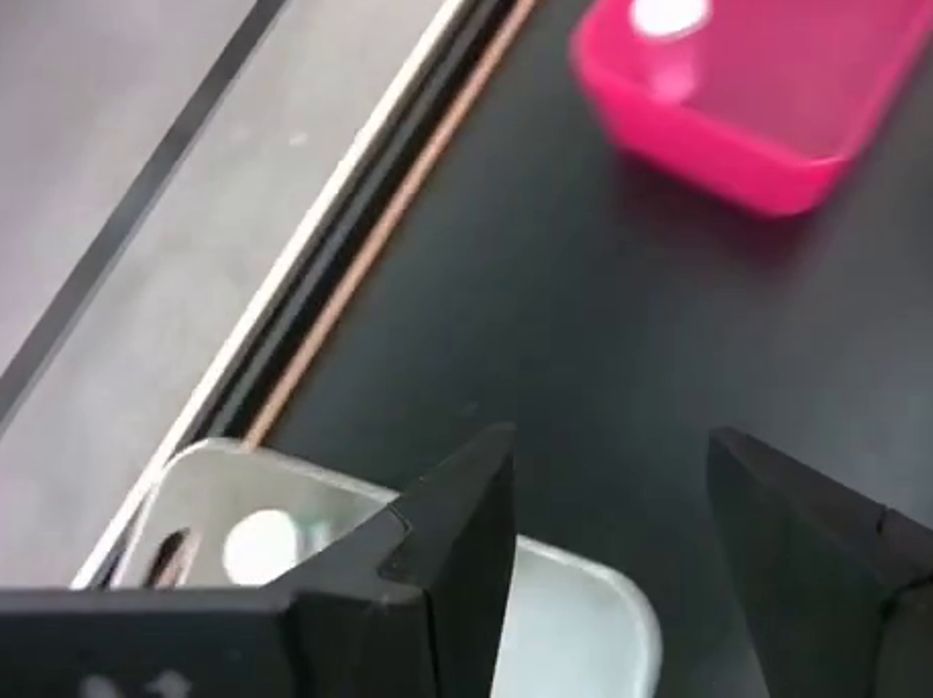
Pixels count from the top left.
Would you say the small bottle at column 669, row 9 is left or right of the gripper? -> Right
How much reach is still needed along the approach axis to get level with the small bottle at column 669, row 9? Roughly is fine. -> About 0.22 meters
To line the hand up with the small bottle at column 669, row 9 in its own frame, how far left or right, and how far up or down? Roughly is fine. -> Right by 0.04 meters / up by 0.09 meters
